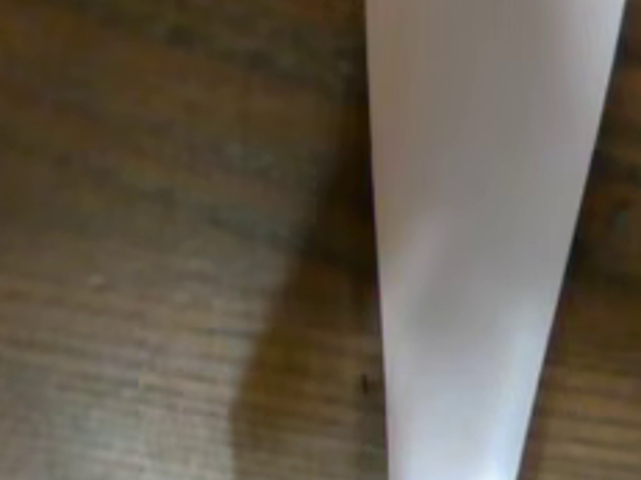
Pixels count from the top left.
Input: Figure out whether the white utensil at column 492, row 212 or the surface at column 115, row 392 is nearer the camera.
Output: the white utensil at column 492, row 212
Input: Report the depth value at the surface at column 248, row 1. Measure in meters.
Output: 0.088 m
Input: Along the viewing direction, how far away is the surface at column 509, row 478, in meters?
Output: 0.095 m
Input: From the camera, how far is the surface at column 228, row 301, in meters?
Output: 0.100 m
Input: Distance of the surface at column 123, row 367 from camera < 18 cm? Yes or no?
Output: yes
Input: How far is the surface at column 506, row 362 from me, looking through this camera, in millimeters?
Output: 89 mm
